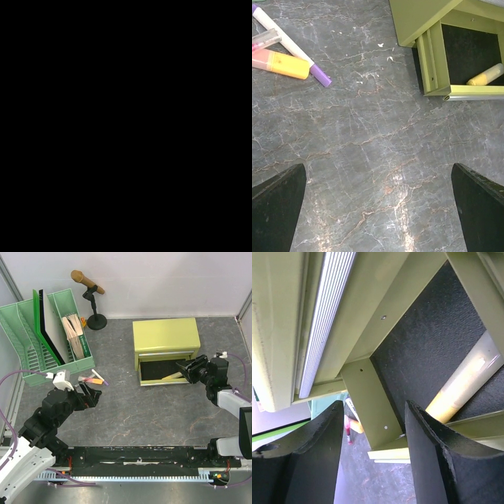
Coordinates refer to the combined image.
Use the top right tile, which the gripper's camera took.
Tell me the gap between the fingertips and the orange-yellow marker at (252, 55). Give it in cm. 20.9 centimeters
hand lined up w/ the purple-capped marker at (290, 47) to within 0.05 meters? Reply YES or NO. NO
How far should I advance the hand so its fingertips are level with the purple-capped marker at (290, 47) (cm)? 19.5 centimeters
